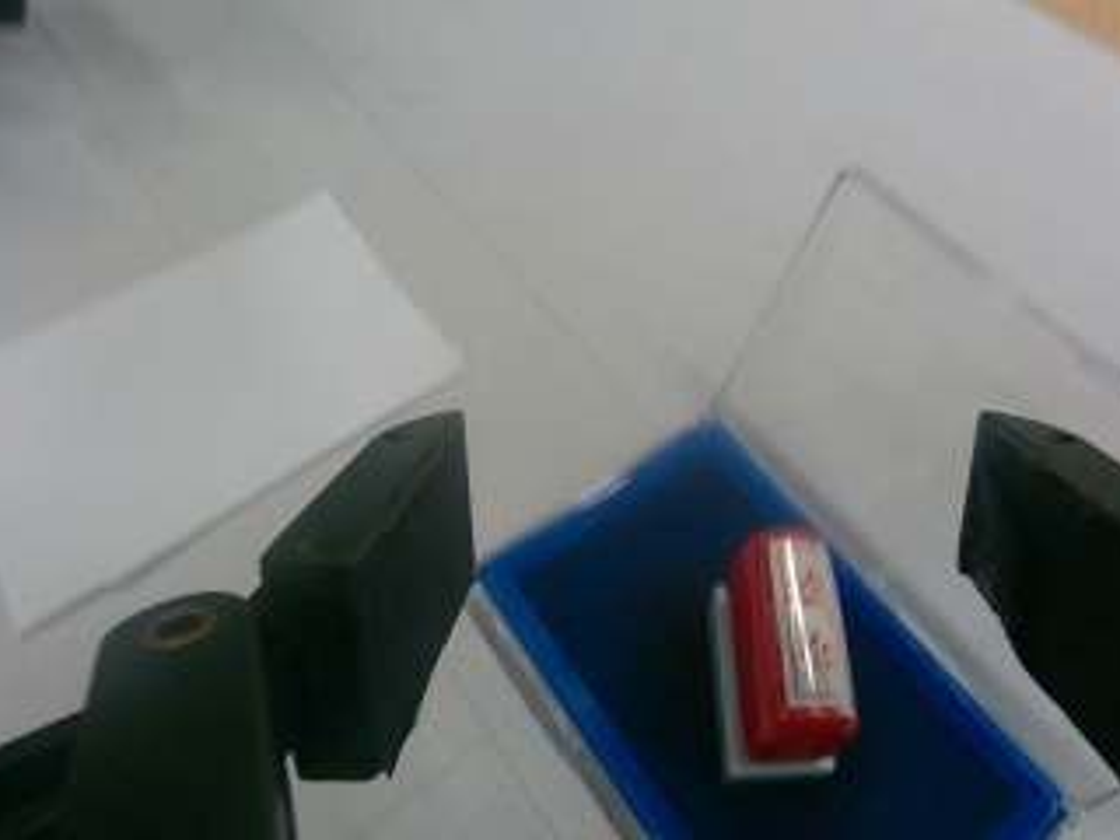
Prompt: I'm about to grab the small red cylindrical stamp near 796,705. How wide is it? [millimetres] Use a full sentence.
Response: The small red cylindrical stamp near 796,705 has a width of 24 mm.

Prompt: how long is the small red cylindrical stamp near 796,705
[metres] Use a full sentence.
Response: The true length of the small red cylindrical stamp near 796,705, not its pixel size, is 0.049 m.

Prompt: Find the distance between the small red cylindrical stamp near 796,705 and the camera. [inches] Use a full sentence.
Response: From the viewpoint of this photo, the small red cylindrical stamp near 796,705 is 6.1 in away.

